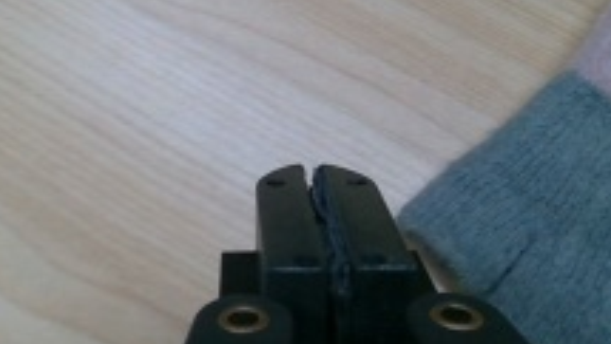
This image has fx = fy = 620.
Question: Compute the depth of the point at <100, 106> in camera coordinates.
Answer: 177 millimetres

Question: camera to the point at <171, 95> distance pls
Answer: 179 millimetres

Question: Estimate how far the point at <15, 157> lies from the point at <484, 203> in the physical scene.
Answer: 130 millimetres

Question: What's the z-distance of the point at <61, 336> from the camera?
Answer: 150 millimetres

